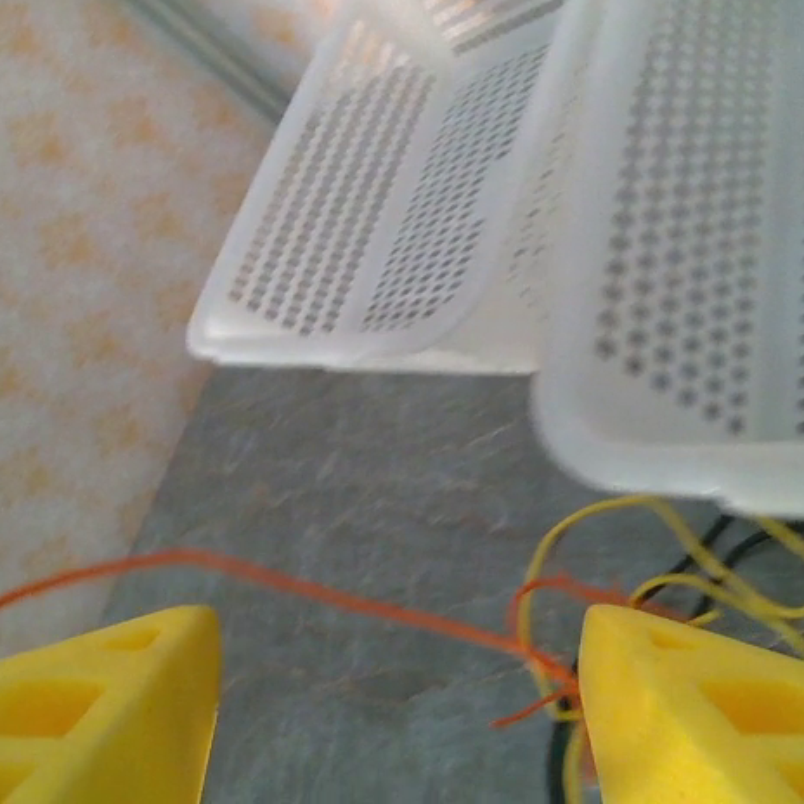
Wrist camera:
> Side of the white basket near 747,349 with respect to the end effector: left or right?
right
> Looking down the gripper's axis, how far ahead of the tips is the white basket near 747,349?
approximately 17.6 centimeters
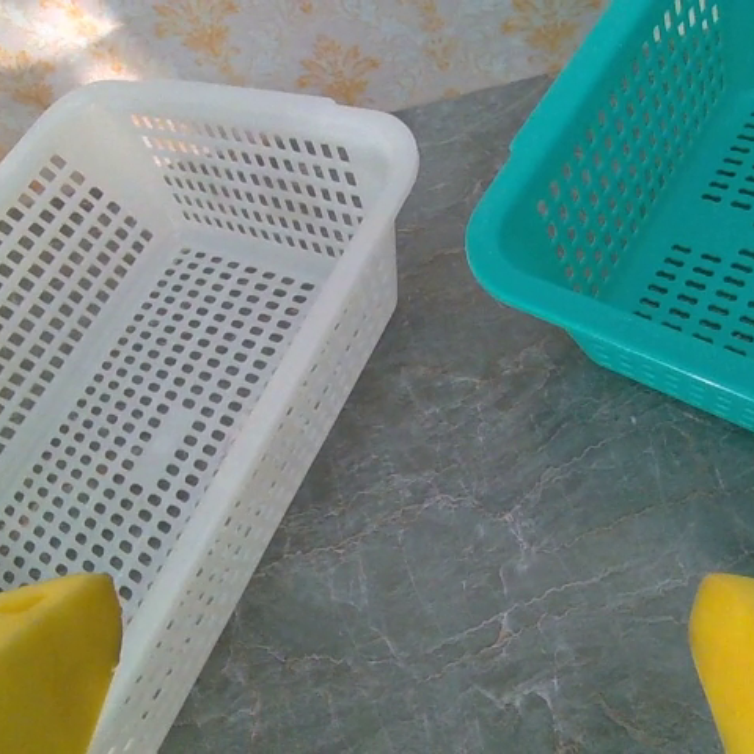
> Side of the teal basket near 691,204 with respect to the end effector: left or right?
right
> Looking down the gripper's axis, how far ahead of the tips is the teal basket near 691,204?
approximately 26.4 centimeters
